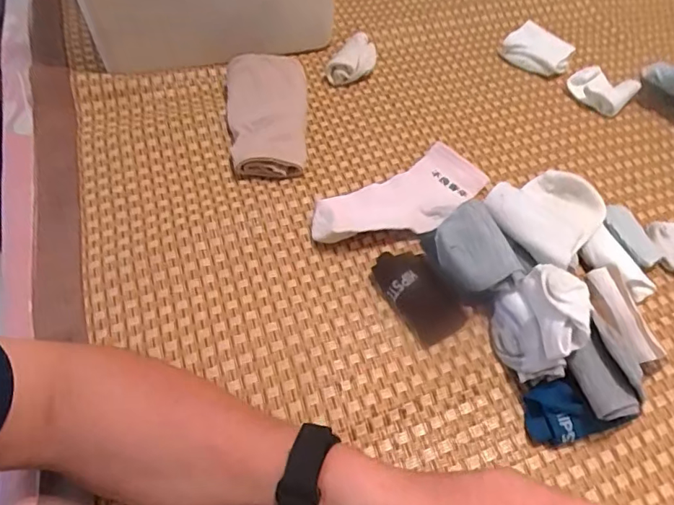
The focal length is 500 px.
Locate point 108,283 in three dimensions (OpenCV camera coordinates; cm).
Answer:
(-21.6, 2.9, 46.9)

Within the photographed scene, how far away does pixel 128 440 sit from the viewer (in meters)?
0.324

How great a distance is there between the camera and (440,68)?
2.335 ft

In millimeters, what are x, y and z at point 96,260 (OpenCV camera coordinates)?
(-235, 7, 483)

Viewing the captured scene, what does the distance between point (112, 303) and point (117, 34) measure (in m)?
0.484

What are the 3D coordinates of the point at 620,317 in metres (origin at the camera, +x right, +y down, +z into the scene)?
(0.244, 0.056, 0.427)

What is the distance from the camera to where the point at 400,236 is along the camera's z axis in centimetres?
50.9

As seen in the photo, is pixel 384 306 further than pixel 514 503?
Yes

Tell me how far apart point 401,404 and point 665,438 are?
0.705ft

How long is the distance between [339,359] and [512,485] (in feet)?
0.569

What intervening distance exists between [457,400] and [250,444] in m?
0.177

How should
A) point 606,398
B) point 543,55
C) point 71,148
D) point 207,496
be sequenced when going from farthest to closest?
point 543,55 → point 71,148 → point 606,398 → point 207,496

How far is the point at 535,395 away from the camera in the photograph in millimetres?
394

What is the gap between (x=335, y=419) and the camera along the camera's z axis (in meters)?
0.394

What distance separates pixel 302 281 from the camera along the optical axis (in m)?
0.474

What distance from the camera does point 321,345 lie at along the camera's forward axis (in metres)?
0.431

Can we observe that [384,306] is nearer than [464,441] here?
No

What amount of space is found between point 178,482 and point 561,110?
62.7 cm

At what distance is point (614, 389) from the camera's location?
362 mm

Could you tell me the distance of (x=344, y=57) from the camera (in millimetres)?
659

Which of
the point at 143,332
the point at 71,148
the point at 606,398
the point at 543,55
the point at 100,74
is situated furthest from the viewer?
the point at 543,55

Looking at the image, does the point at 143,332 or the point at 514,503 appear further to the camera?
the point at 143,332

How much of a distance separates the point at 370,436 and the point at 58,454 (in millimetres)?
219
